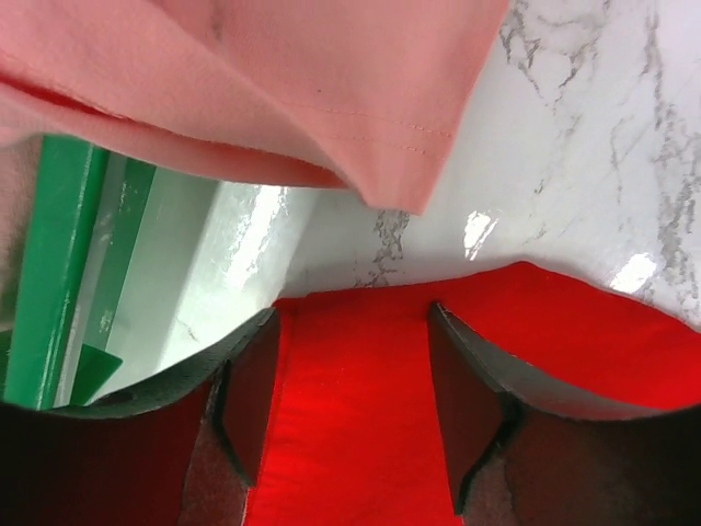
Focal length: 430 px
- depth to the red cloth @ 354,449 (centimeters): 18.8
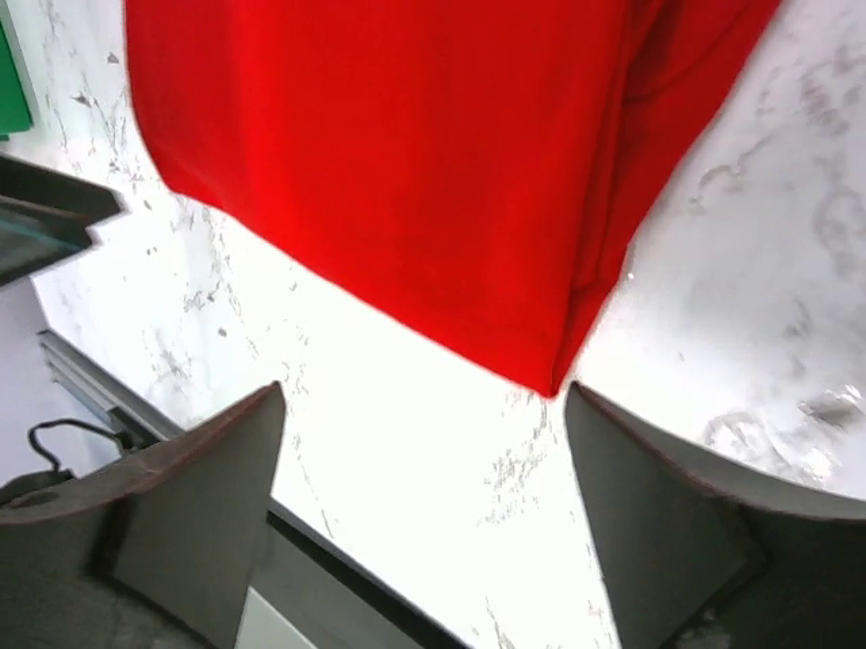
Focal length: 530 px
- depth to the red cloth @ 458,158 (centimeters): 17.4
